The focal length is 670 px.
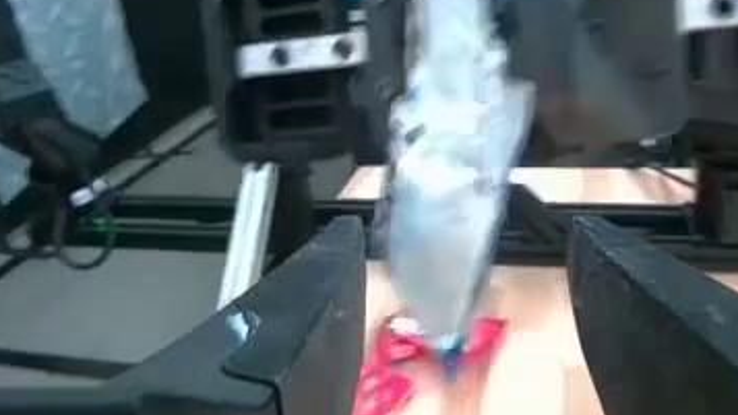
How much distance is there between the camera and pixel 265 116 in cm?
20.9

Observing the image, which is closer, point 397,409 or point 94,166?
point 397,409

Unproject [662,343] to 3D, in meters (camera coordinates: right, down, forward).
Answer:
(0.033, 0.015, 0.075)

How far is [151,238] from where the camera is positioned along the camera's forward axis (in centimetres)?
66.4

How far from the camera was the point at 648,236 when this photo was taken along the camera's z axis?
0.532 meters

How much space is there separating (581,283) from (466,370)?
364 millimetres

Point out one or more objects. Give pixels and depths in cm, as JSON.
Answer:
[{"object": "bar", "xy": [445, 124], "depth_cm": 10.6}]

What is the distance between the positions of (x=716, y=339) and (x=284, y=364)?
4.2 centimetres

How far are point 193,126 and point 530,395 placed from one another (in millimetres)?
3377

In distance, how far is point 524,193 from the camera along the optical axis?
55.4cm

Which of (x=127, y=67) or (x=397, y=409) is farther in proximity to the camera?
(x=127, y=67)

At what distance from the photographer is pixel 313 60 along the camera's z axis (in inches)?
7.52

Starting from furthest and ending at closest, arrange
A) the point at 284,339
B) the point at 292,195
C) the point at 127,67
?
the point at 127,67 → the point at 292,195 → the point at 284,339

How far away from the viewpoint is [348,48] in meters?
0.190

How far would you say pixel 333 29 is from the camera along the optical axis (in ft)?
0.648

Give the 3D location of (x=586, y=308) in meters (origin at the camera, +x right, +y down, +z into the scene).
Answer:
(0.032, 0.015, 0.098)

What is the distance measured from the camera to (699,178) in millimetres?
505
